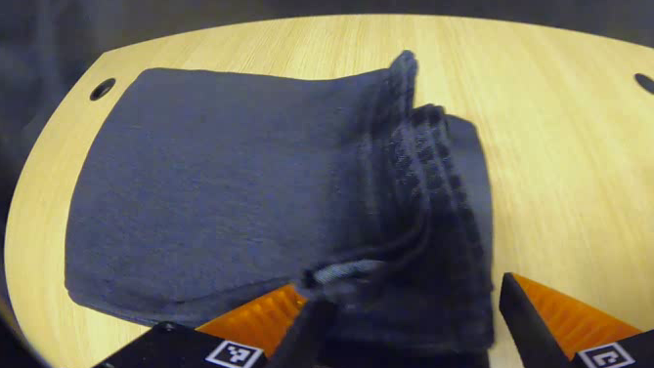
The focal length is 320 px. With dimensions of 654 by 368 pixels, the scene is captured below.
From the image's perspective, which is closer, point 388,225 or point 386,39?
point 388,225

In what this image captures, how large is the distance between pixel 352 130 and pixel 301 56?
0.532 feet

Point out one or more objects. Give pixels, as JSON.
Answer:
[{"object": "wooden counter", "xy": [625, 186]}]

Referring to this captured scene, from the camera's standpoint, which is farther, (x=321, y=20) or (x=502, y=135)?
(x=321, y=20)

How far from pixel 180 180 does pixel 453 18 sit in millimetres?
384

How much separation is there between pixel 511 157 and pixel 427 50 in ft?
0.575

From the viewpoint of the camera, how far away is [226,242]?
0.681 ft

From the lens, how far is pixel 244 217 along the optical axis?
0.216 metres

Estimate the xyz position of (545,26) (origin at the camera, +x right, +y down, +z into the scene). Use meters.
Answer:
(0.287, -0.249, 0.301)

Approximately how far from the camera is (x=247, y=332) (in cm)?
10.0

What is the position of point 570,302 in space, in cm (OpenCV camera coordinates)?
(8.9, 5.8, 8.7)

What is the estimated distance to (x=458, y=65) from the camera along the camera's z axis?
27.7 cm

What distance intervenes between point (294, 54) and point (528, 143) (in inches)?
10.95

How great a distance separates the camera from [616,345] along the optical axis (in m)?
0.049

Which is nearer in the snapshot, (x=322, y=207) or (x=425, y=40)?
(x=322, y=207)

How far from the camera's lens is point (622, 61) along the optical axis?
24.3 centimetres

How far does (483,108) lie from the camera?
23.9 cm

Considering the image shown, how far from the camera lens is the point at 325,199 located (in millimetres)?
212
